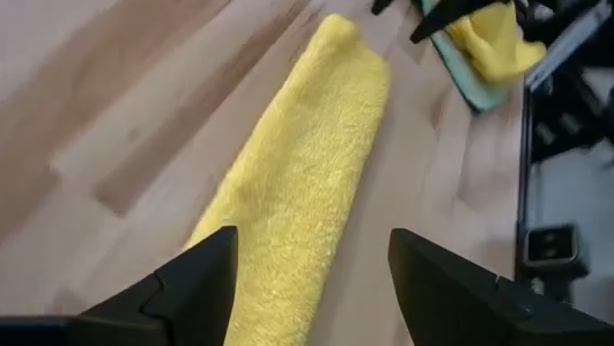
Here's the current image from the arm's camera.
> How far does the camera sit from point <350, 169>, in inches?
about 11.0 inches
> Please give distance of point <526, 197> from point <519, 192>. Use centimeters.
about 1.3 centimeters
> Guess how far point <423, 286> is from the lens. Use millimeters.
about 85 millimeters
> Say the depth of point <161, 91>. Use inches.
about 8.8 inches
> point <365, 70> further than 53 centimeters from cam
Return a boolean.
false
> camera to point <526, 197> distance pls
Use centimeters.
about 44.9 centimeters
